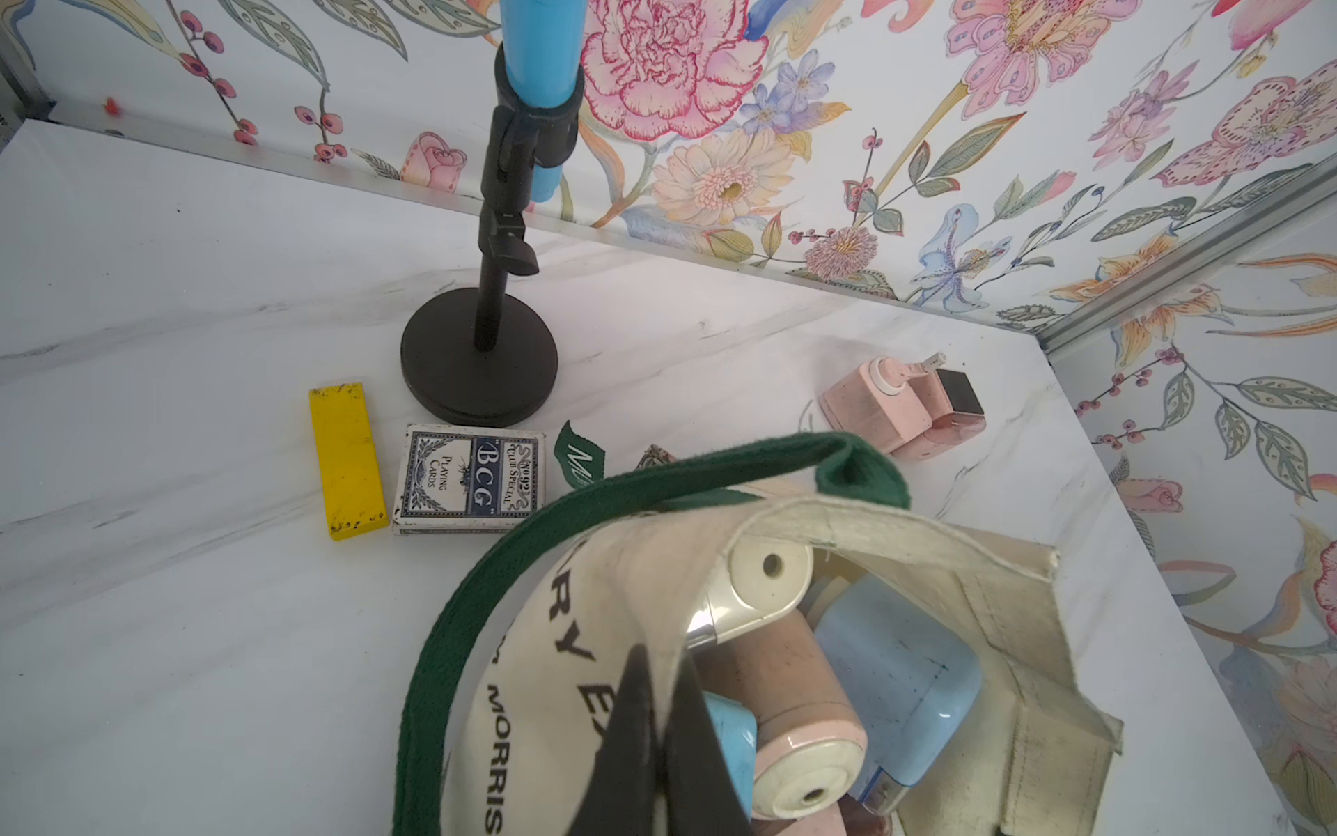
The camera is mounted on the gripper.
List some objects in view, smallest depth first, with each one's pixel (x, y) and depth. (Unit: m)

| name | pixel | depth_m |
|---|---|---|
| blue plastic device | [544, 40] | 0.181 |
| yellow rectangular block | [354, 504] | 0.279 |
| playing card box | [451, 478] | 0.299 |
| black round base stand | [459, 382] | 0.329 |

